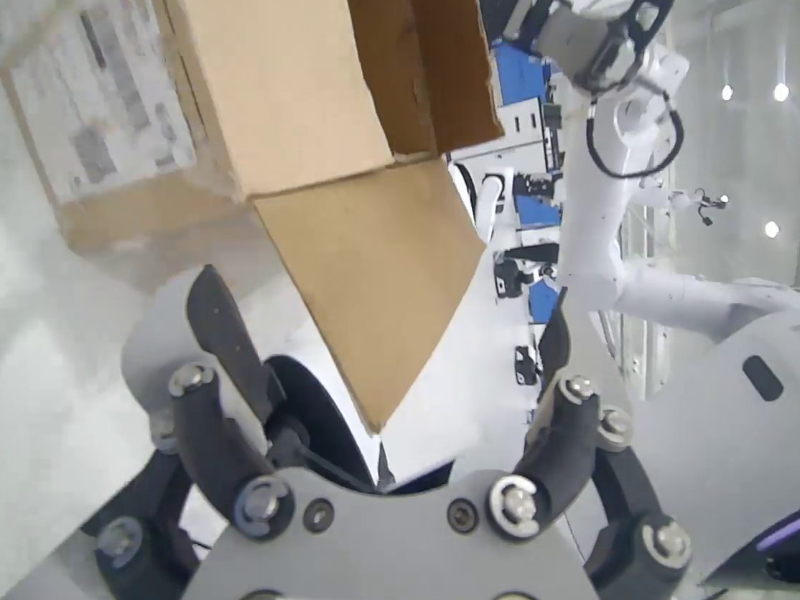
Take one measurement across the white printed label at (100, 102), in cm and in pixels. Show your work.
Physical size ≈ 7.5 cm
Edges: (73, 13), (125, 184)
Size in pixels = √((125 − 73)² + (184 − 13)²) = 179 px
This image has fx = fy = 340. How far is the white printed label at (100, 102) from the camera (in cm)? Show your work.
Depth = focal length × physical size / size in pixels = 340 × 7.5 / 179 = 14.2 cm
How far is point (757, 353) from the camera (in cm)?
36.6
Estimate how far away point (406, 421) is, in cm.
207.8
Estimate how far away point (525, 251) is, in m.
4.11
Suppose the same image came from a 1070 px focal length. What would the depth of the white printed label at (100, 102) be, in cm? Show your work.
Depth = focal length × physical size / size in pixels = 1070 × 7.5 / 179 = 44.8 cm
